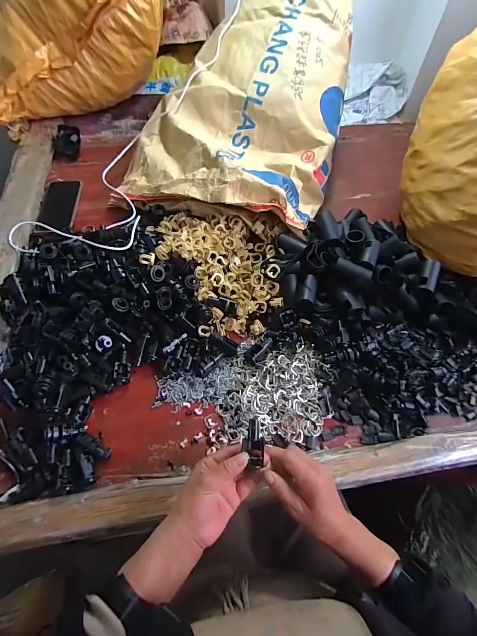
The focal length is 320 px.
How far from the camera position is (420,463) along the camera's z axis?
17.86 inches

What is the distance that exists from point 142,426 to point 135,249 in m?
0.307

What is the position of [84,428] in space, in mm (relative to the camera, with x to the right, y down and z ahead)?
(-225, 161, 473)

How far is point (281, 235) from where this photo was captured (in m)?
0.609

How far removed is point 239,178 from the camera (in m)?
0.600

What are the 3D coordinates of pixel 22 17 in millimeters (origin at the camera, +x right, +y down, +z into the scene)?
(-507, -705, 758)

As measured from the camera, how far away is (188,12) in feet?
3.244

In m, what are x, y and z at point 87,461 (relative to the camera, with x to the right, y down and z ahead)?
(-0.203, 0.192, 0.433)

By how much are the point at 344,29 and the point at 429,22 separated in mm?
576

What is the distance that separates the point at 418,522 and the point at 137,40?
1.183 metres

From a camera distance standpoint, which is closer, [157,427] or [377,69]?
[157,427]

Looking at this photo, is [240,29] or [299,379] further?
[240,29]

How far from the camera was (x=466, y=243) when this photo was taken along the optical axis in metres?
0.551

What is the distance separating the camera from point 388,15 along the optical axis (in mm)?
998

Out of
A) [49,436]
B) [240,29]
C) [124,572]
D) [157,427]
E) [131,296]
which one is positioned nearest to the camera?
[124,572]

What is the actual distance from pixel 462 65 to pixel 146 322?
0.707 metres

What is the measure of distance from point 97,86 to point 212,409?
2.907 ft

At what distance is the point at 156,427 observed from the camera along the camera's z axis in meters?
0.481

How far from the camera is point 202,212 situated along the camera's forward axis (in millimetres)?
686

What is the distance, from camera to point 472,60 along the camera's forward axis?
54.7cm

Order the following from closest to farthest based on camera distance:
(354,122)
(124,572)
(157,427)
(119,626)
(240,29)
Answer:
1. (119,626)
2. (124,572)
3. (157,427)
4. (240,29)
5. (354,122)

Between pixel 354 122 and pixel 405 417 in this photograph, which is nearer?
pixel 405 417

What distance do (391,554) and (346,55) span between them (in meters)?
0.922
